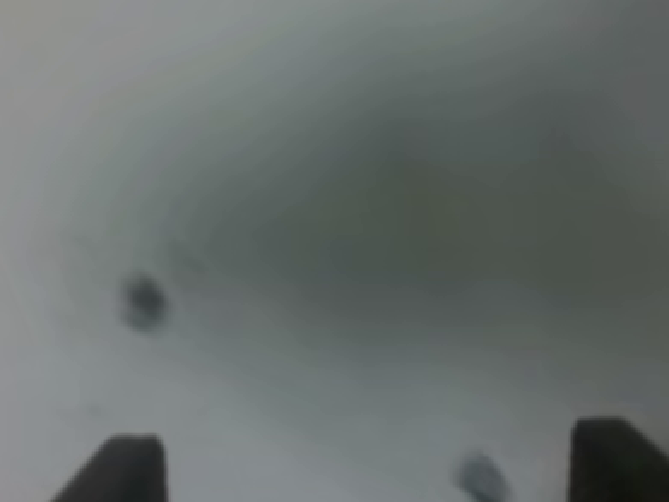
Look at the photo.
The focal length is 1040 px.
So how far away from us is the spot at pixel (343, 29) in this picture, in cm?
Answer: around 19.2 cm
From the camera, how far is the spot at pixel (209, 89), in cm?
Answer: around 18.9 cm
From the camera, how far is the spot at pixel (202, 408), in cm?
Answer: around 19.2 cm
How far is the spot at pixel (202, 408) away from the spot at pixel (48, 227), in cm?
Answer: around 4.3 cm
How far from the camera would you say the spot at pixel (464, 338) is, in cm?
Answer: around 20.0 cm
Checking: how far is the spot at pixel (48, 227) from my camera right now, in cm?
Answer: around 18.6 cm
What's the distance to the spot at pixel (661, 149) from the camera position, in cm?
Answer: around 20.4 cm
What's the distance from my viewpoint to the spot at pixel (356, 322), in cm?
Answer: around 19.6 cm
